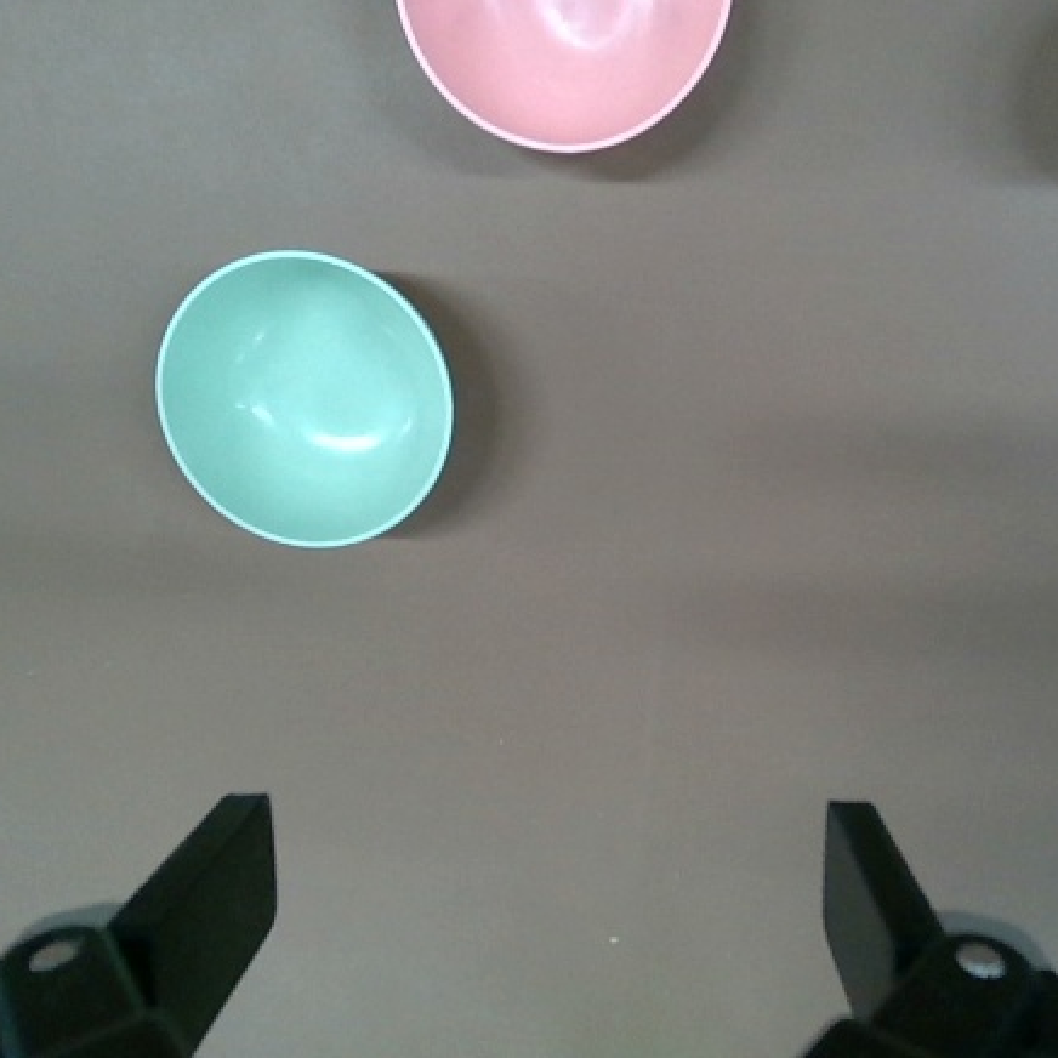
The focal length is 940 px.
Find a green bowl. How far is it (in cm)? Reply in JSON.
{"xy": [304, 391], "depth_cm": 46.2}
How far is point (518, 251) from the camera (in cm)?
44.8
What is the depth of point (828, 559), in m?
0.482
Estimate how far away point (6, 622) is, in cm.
51.3
